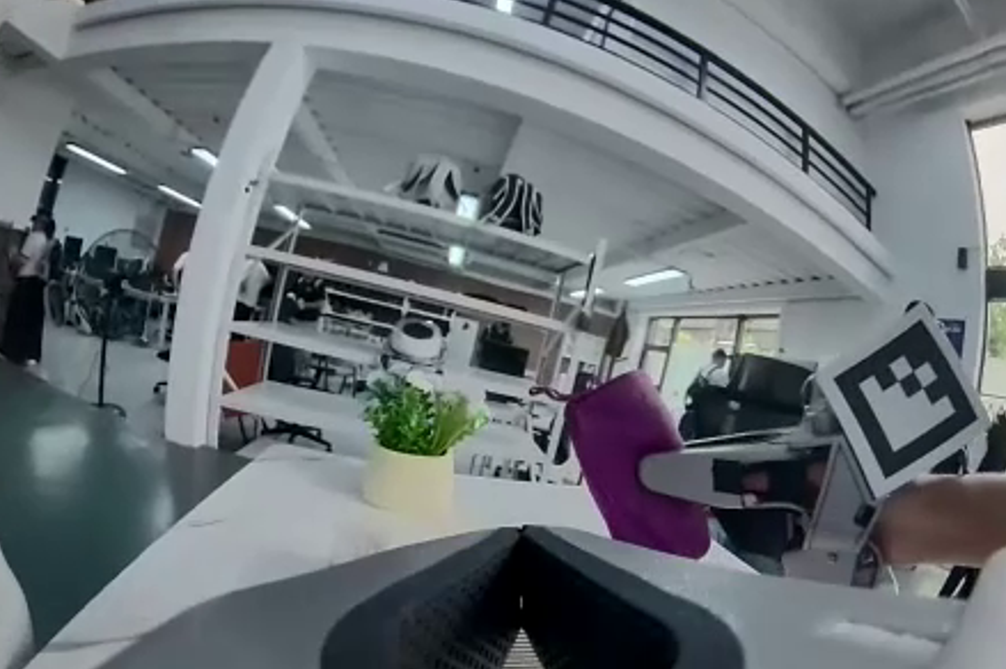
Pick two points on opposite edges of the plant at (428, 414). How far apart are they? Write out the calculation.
Real size ≈ 15.5 cm
Edge pixels: (365, 414), (484, 414)
Apparent size = 484 - 365 = 119 px
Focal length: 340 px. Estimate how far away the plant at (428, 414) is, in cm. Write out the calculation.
Distance from the camera = focal length * real size / apparent size = 340 * 15.5 / 119 = 44.3 cm
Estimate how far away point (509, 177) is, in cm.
186.4
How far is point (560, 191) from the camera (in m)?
3.228
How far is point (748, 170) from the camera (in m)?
2.001
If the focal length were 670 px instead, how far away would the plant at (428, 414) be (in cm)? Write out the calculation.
Distance from the camera = focal length * real size / apparent size = 670 * 15.5 / 119 = 87.3 cm
